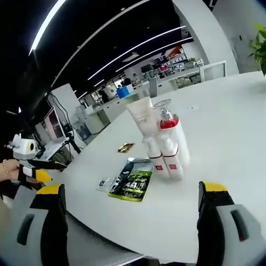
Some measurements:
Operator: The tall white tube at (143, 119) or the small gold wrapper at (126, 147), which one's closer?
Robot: the tall white tube
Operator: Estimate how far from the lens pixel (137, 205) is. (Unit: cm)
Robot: about 22.7 centimeters
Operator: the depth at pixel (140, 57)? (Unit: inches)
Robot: about 185.7 inches
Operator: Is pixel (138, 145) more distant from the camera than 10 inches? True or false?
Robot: true
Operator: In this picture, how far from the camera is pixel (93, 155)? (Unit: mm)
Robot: about 601 millimeters
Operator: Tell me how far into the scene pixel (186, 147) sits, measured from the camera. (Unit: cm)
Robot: about 25.3 centimeters
